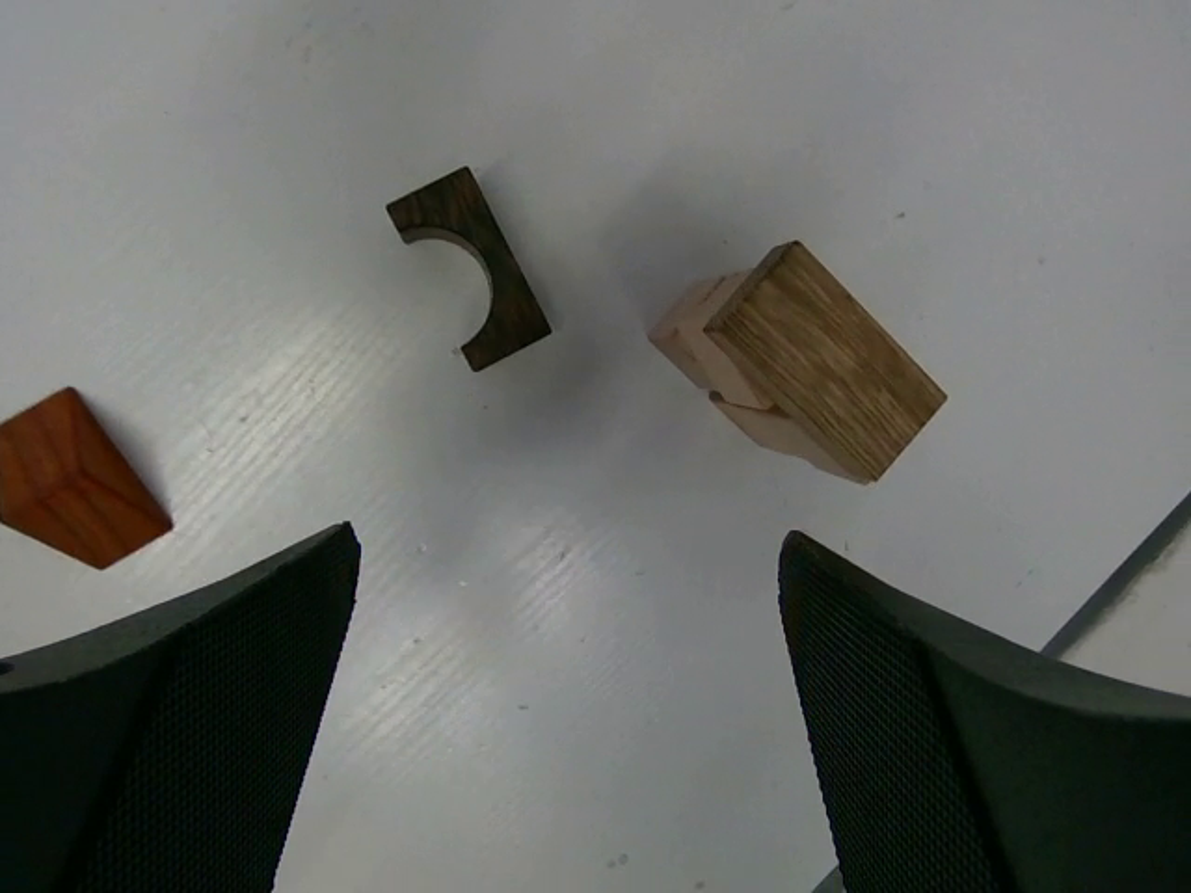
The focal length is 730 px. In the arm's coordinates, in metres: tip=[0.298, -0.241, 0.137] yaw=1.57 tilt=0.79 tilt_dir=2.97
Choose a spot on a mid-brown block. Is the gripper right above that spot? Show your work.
Mid-brown block: at (71, 493)
Going straight down, the gripper lands at: (521, 460)
Gap right in the image ≈ -0.143 m
Gap up in the image ≈ -0.006 m
Image right, in the arm's axes = (cos(yaw), sin(yaw)) = (cos(1.57), sin(1.57)) = (0.001, 1.000)
Image up, in the arm's axes = (-sin(yaw), cos(yaw)) = (-1.000, 0.001)
Move = gap right · image right + gap up · image up = -0.143 · (0.001, 1.000) + (-0.006) · (-1.000, 0.001) = (0.006, -0.143) m
Goal = tip + move = (0.298, -0.241) + (0.006, -0.143) = (0.304, -0.384) m
Distance to move = √(0.006² + (-0.143)²) = 0.143 m
Lined up (within 0.02 m)? 0.143 ≥ 0.02, so no
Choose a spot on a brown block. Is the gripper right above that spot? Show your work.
Brown block: at (791, 326)
Going straight down, the gripper lands at: (521, 460)
Gap right in the image ≈ 0.059 m
Gap up in the image ≈ 0.046 m
Image right, in the arm's axes = (cos(yaw), sin(yaw)) = (cos(1.57), sin(1.57)) = (0.001, 1.000)
Image up, in the arm's axes = (-sin(yaw), cos(yaw)) = (-1.000, 0.001)
Move = gap right · image right + gap up · image up = 0.059 · (0.001, 1.000) + 0.046 · (-1.000, 0.001) = (-0.046, 0.059) m
Goal = tip + move = (0.298, -0.241) + (-0.046, 0.059) = (0.252, -0.182) m
Distance to move = √((-0.046)² + 0.059²) = 0.075 m
Lined up (within 0.02 m)? 0.075 ≥ 0.02, so no
